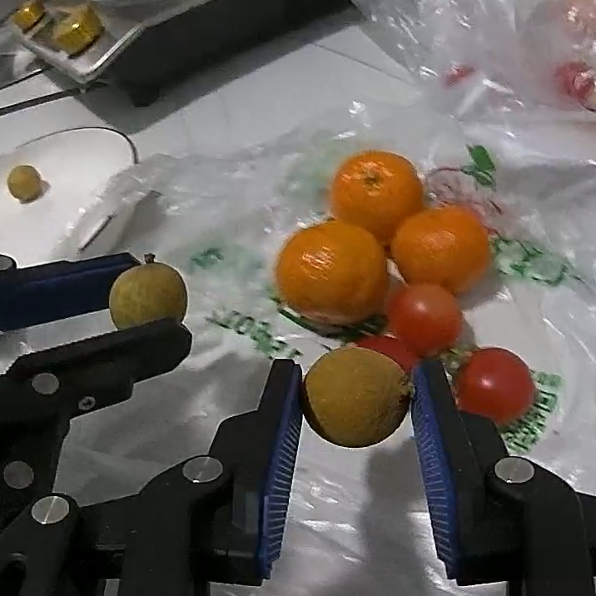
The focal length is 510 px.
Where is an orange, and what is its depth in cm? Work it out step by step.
Pixel: (443, 244)
Edges: (401, 272), (485, 229)
Apparent size = sqrt((485 - 401)**2 + (272 - 229)**2) = 94 px
Actual size ~ 3.8 cm
Depth = focal length * actual size / apparent size = 510 * 3.8 / 94 = 20.6 cm
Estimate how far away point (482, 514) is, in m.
0.07
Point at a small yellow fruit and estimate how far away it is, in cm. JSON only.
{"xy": [355, 405], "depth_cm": 11.1}
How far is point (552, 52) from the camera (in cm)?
28.9
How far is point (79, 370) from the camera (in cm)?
11.6
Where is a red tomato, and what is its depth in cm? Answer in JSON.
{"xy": [494, 386], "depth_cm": 16.2}
